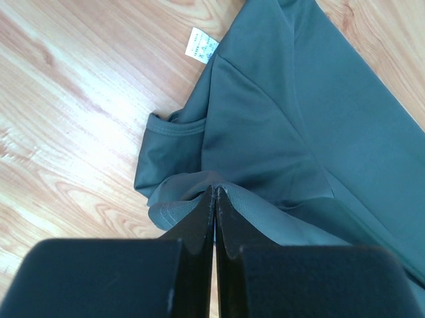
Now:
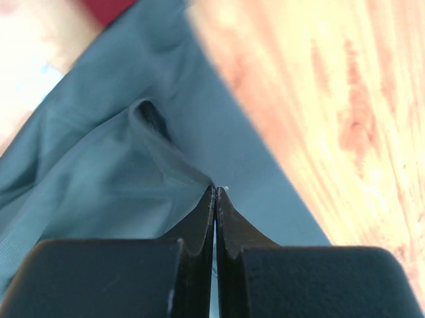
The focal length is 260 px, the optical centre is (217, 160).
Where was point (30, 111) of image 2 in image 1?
[202, 65]
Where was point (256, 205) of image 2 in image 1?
[374, 137]
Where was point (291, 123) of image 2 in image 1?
[403, 54]
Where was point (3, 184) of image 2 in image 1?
[190, 115]
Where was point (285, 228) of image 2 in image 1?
[407, 163]
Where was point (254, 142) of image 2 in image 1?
[366, 75]
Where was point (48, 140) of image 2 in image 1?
[214, 82]
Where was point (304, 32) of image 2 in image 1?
out of view
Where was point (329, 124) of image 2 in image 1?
out of view
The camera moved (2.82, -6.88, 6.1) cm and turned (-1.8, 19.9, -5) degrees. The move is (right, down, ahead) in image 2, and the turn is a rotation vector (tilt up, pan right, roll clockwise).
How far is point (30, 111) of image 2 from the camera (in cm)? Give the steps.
In image 1: (202, 65)
Lens distortion: small
With the camera's turn undone = (202, 65) rotated by (1.8, -19.9, 5) degrees = (115, 42)
Parallax in x = 115 − 30 = 85 px
Pixels from centre = 115 − 217 = -102 px
Depth = (focal length × move right − pixels from centre × move ahead) ÷ parallax = (260 × 2.82 − (-102) × 6.1) ÷ 85 = (733.2 − (-622.2)) ÷ 85 = 1355.4 ÷ 85 = 15.9 cm
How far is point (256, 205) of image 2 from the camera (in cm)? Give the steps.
In image 1: (374, 137)
Lens distortion: small
With the camera's turn undone = (374, 137) rotated by (1.8, -19.9, 5) degrees = (270, 141)
Parallax in y = 141 − 205 = -64 px
Pixels from centre = 141 − 160 = -19 px
Depth = (focal length × move down − pixels from centre × move ahead) ÷ parallax = (260 × (-6.88) − (-19) × 6.1) ÷ (-64) = (-1788.8 − (-115.9)) ÷ (-64) = -1672.9 ÷ (-64) = 26.1 cm
